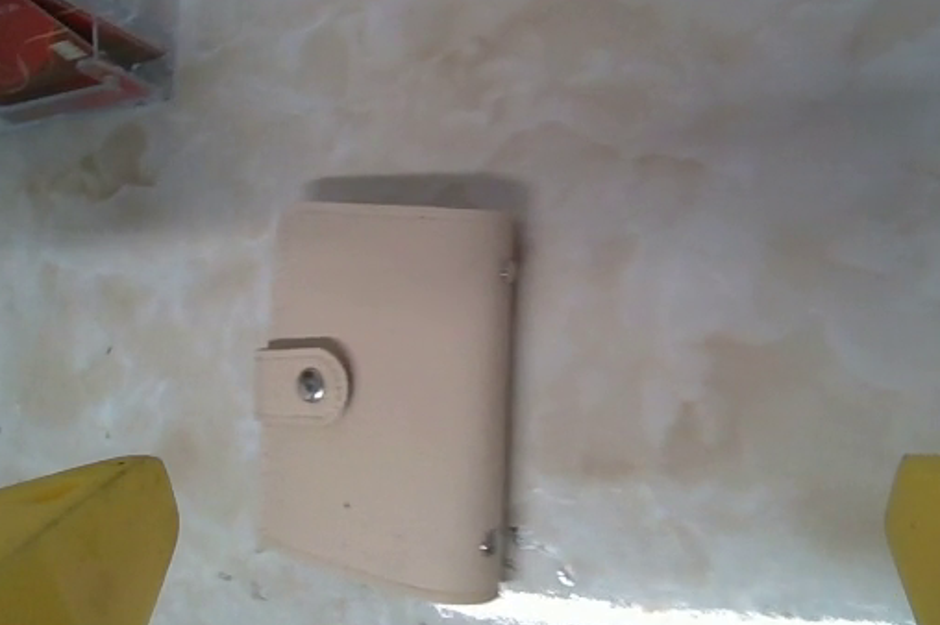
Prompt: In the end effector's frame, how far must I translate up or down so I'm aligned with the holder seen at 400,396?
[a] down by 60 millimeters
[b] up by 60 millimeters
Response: a

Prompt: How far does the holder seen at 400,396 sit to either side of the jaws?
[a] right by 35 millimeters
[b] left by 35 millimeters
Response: b

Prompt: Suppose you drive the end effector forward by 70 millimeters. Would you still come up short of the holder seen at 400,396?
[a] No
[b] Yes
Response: b

